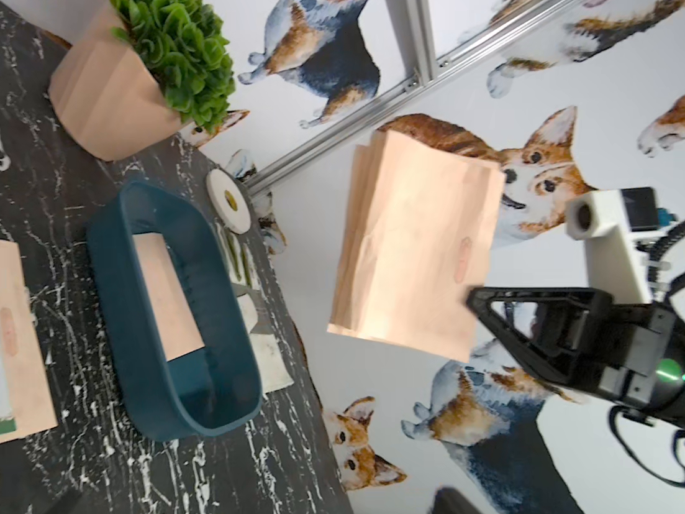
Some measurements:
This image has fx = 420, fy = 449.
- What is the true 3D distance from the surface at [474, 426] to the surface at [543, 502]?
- 13.1 cm
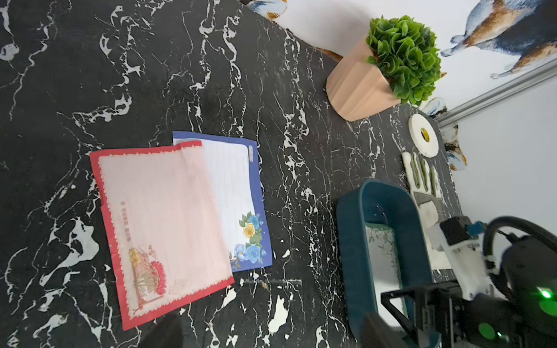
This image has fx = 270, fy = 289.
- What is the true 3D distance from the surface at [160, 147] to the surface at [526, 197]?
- 86.6 cm
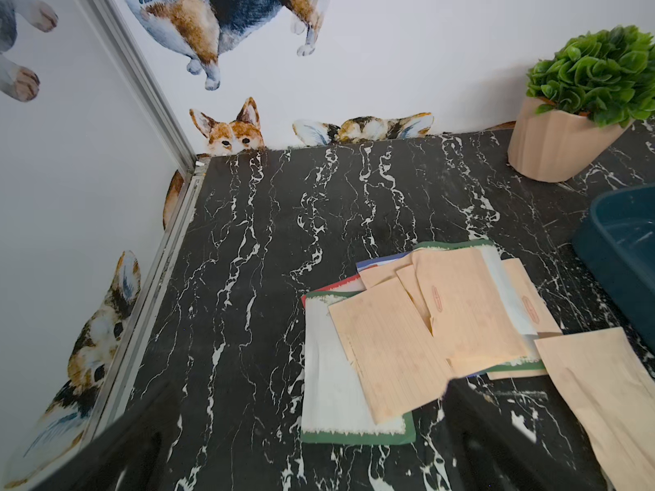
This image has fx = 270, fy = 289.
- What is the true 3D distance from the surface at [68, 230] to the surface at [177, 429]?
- 28.3 cm
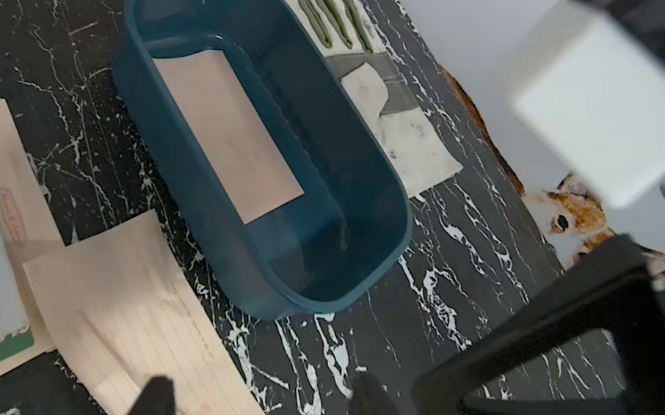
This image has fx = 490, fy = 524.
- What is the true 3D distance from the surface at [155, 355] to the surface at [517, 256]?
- 44.1 cm
